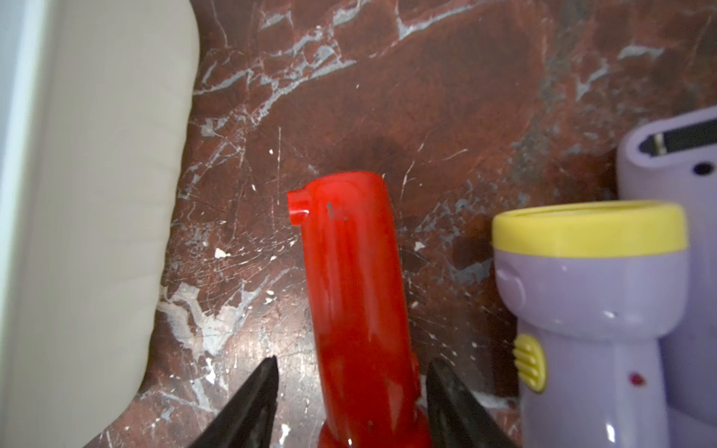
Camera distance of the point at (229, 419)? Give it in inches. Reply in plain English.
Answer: The point at (229, 419) lies at roughly 2.6 in from the camera.
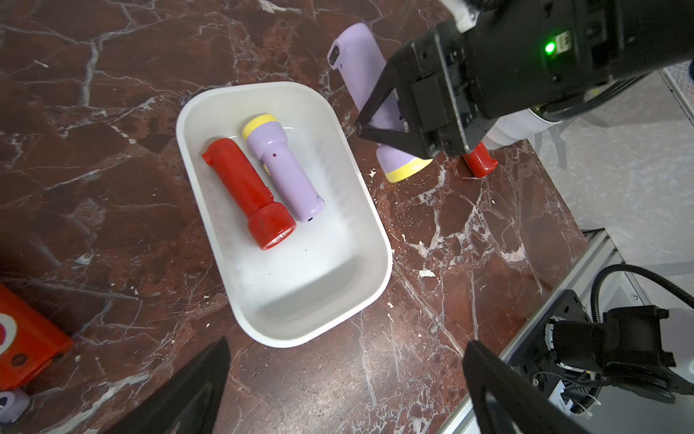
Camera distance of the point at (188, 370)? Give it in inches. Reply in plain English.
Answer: The point at (188, 370) lies at roughly 3.0 in from the camera.
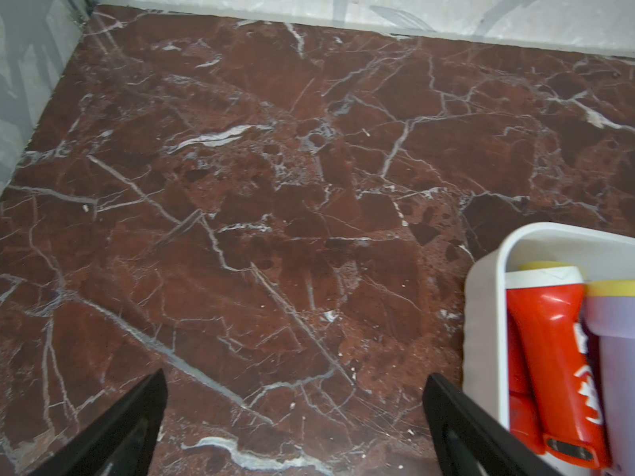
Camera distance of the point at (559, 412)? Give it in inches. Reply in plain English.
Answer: The point at (559, 412) lies at roughly 7.7 in from the camera.
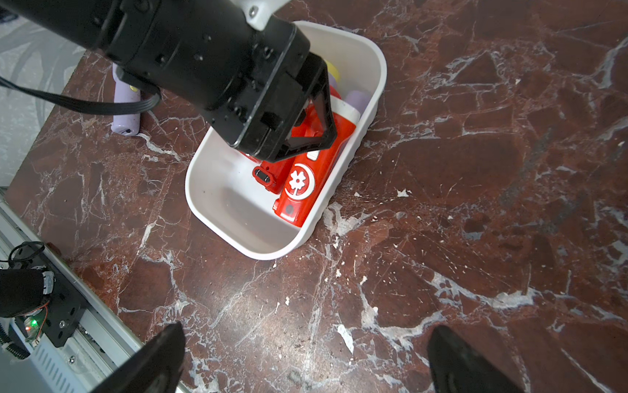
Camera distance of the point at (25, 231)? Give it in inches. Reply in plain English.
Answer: The point at (25, 231) lies at roughly 17.3 in from the camera.
